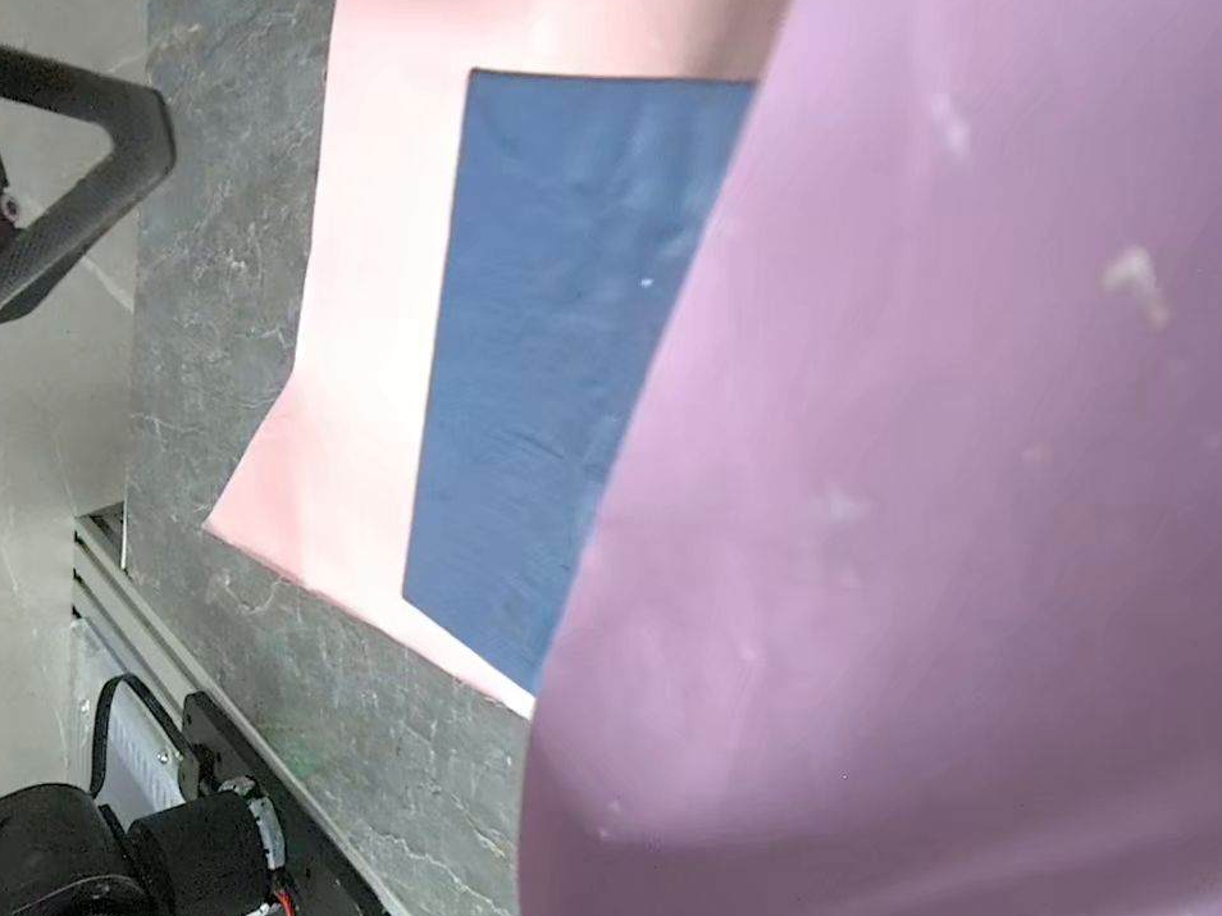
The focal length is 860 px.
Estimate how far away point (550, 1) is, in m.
0.283
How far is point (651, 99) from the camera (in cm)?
16.5
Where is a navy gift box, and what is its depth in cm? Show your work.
Pixel: (543, 337)
Edges: (423, 614), (614, 78)
Size in pixels = √((614 − 423)² + (614 − 78)²) = 569 px
Actual size ≈ 13.1 cm
Depth = focal length × actual size ÷ size in pixels = 860 × 13.1 ÷ 569 = 19.8 cm
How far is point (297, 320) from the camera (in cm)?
41.2
